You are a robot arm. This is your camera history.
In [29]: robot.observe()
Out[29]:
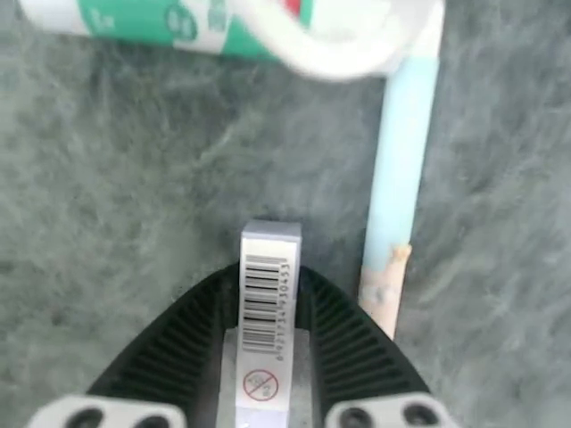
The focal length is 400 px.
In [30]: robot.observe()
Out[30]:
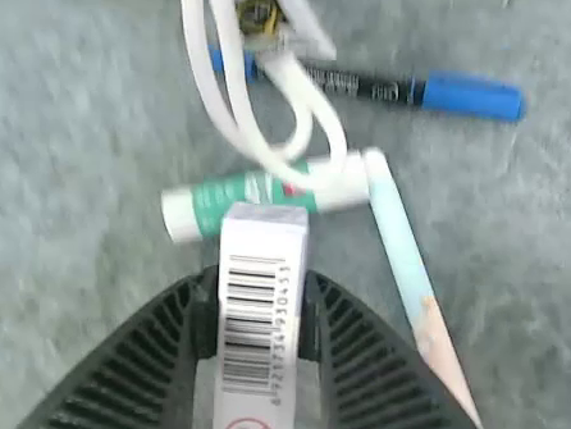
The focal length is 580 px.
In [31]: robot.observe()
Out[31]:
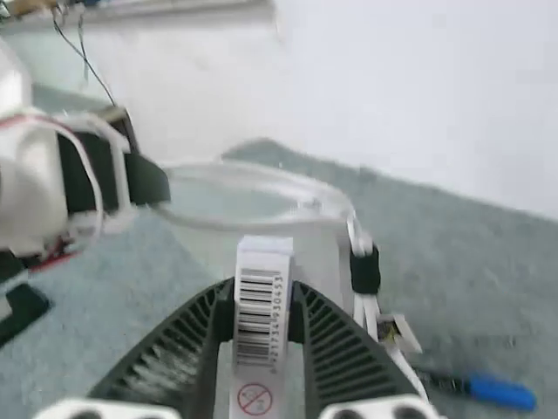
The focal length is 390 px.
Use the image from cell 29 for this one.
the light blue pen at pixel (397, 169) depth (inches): 4.2
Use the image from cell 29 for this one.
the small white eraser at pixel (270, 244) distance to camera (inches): 4.2
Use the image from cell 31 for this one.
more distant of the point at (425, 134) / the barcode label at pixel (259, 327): point at (425, 134)
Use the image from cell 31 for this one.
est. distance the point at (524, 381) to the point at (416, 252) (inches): 5.7
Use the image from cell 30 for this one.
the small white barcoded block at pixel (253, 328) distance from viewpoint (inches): 4.9
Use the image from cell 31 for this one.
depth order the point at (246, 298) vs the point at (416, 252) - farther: point at (416, 252)
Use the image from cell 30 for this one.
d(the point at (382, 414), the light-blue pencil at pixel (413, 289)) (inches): 5.1
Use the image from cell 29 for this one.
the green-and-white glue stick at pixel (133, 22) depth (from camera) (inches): 3.6
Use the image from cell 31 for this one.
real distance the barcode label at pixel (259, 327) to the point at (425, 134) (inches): 17.4
